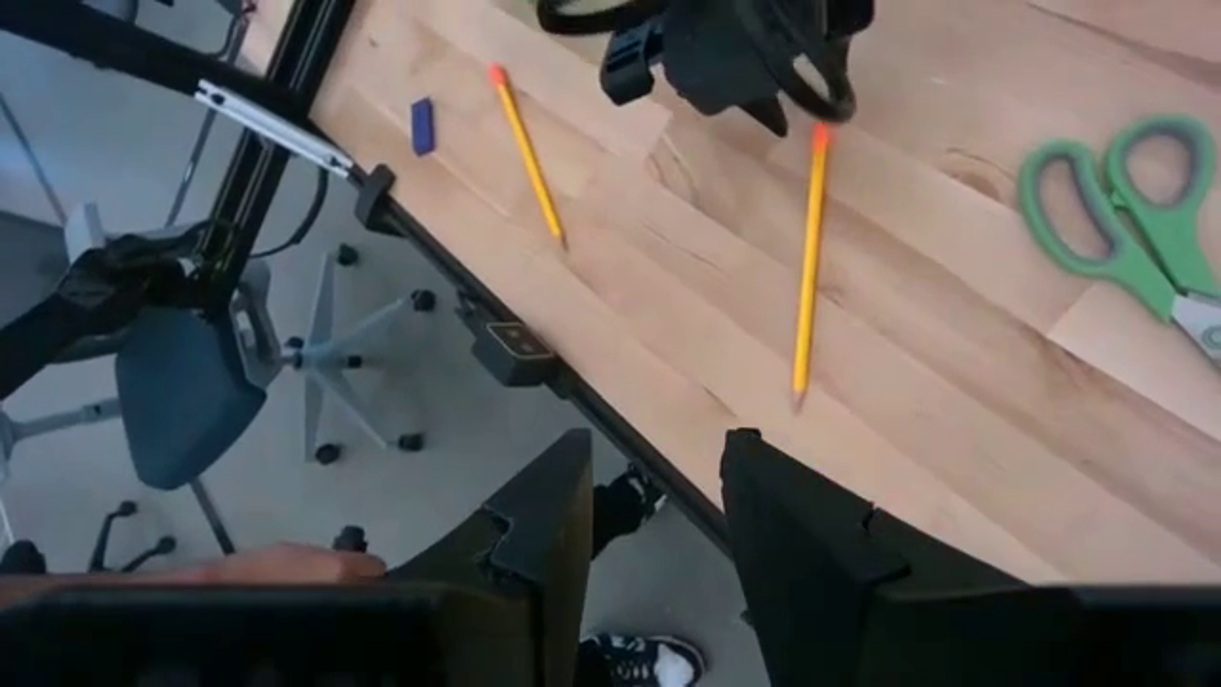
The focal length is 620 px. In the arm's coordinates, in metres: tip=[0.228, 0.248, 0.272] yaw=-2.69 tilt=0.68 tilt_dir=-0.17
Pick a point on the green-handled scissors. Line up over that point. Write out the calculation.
Green-handled scissors: at (1164, 273)
Where the gripper would land: (906, 390)
Error right in the picture ~ 0.112 m
Error up in the picture ~ 0.059 m
Picture right, in the arm's axes = (cos(yaw), sin(yaw)) = (cos(-2.69), sin(-2.69)) = (-0.900, -0.436)
Picture up, in the arm's axes = (-sin(yaw), cos(yaw)) = (0.436, -0.900)
Move = error right * picture right + error up * picture up = 0.112 * (-0.900, -0.436) + 0.059 * (0.436, -0.900) = (-0.075, -0.102) m
Goal = tip + move = (0.228, 0.248) + (-0.075, -0.102) = (0.153, 0.146) m
Length of the move = sqrt((-0.075)**2 + (-0.102)**2) = 0.127 m
Already lined up (within 0.02 m)? 0.127 >= 0.02, so no
